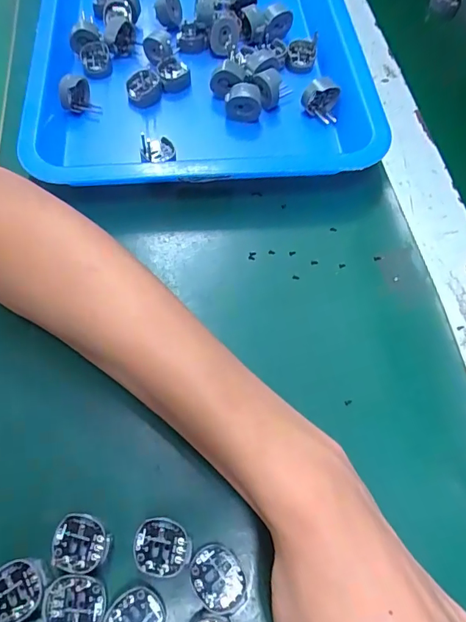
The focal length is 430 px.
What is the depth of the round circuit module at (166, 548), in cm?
21.1
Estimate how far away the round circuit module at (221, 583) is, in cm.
20.5
